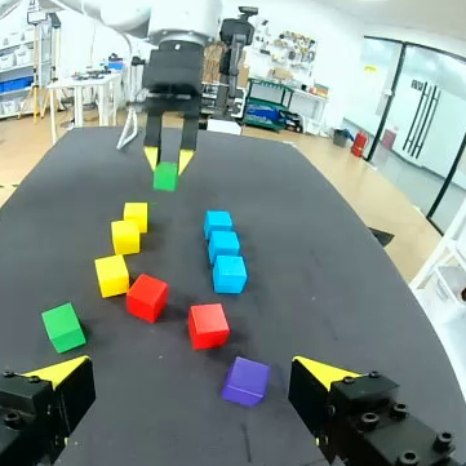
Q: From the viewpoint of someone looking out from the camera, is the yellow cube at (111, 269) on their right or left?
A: Left.
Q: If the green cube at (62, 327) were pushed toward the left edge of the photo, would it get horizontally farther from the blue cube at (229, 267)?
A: Yes.
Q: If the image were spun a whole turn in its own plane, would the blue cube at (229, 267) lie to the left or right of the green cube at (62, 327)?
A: Right.
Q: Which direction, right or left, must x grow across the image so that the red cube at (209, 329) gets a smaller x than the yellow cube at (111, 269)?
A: Left.
